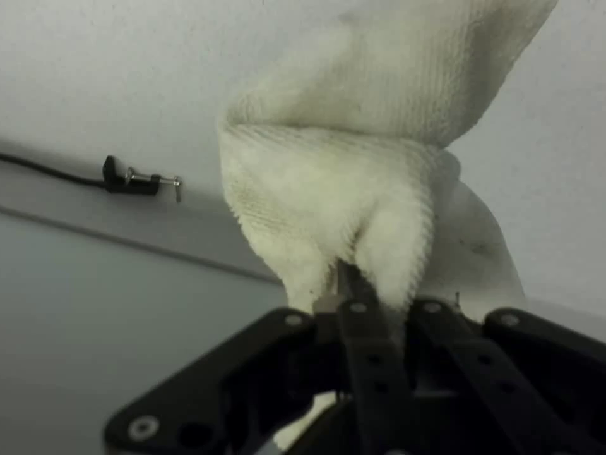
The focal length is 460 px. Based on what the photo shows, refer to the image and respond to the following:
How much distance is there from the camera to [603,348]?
11.2 centimetres

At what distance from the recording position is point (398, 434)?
7.5 cm

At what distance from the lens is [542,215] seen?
2.289 feet

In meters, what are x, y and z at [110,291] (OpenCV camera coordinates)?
(-0.278, 0.092, 0.655)

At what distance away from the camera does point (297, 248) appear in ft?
0.529

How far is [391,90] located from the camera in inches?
5.66

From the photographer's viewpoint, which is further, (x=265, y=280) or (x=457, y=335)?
(x=265, y=280)

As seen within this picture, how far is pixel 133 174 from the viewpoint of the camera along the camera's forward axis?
73.1cm

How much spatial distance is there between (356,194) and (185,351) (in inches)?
21.45

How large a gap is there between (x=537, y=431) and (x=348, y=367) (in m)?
0.035

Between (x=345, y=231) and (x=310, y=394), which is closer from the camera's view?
(x=310, y=394)

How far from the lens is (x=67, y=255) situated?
0.673 meters

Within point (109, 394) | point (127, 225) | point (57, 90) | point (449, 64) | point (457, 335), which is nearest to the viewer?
point (457, 335)

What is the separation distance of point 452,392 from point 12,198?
78.0 cm

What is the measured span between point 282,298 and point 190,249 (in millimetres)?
166

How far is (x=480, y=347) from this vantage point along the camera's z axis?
10.3 centimetres

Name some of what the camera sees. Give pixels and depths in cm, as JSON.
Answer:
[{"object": "bunched cloth", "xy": [329, 182], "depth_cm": 14.6}]

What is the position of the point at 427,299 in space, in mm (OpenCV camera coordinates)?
(35, 20, 133)
